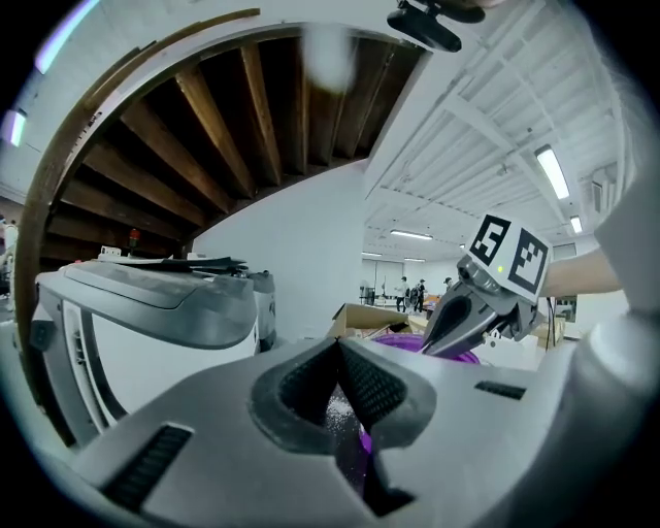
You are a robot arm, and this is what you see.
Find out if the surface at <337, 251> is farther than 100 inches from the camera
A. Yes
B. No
B. No
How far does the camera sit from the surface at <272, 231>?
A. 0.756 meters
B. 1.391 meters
B. 1.391 meters
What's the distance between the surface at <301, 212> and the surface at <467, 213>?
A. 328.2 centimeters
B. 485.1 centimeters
A. 328.2 centimeters
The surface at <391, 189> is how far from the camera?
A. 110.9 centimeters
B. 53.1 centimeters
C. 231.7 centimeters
C. 231.7 centimeters
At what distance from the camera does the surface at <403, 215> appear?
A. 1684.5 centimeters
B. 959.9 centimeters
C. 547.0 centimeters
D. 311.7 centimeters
D. 311.7 centimeters
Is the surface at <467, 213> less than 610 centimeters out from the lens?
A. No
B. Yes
B. Yes
